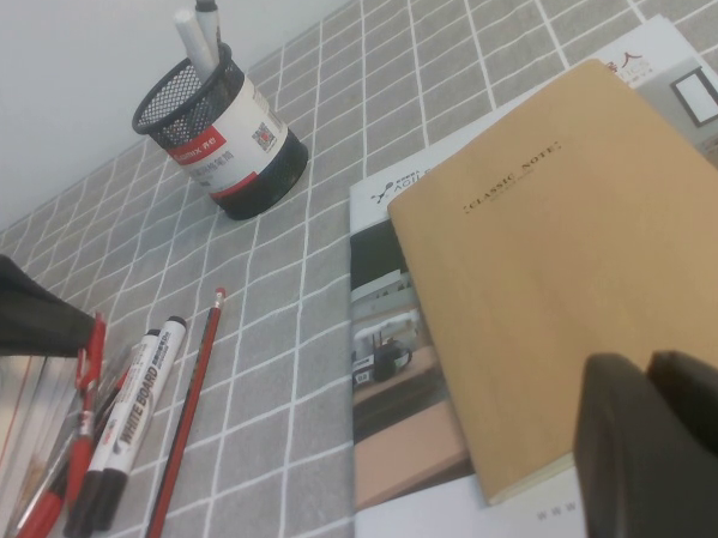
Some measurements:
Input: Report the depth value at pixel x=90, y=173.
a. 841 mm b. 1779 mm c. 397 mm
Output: a
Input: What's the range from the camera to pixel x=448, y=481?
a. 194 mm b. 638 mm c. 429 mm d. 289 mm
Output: d
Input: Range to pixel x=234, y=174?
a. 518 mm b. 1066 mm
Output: a
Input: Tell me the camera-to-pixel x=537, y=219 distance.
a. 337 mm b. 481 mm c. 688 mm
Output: a
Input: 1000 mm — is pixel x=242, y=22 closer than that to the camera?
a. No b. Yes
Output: b
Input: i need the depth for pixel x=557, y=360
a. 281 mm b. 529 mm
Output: a
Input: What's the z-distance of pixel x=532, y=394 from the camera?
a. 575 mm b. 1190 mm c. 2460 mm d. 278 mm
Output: d
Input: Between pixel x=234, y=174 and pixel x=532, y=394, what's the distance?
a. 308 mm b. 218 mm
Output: a
